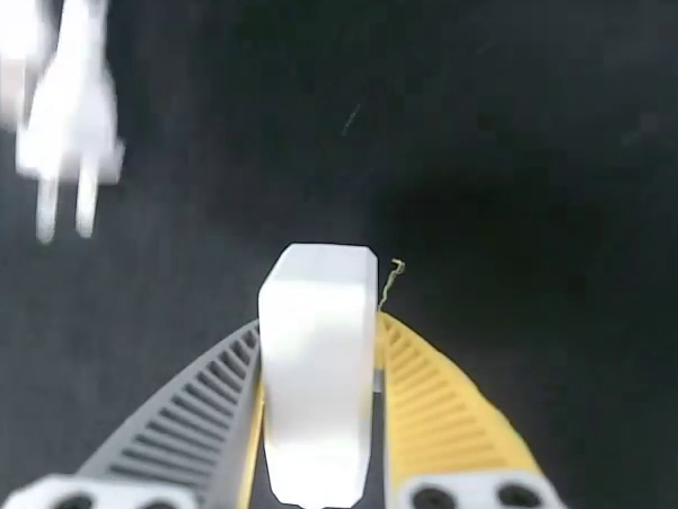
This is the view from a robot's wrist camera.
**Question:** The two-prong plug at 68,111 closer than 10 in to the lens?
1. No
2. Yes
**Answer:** 2

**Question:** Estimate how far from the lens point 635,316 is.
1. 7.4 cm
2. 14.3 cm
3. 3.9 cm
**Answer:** 2

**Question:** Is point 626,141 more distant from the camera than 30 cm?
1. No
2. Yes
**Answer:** 1

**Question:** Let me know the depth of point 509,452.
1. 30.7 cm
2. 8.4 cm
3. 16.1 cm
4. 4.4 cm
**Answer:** 2

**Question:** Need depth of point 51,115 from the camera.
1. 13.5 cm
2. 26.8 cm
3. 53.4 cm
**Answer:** 1

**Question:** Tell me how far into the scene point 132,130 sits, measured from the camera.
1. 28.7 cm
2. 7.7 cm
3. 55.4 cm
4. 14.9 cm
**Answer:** 4

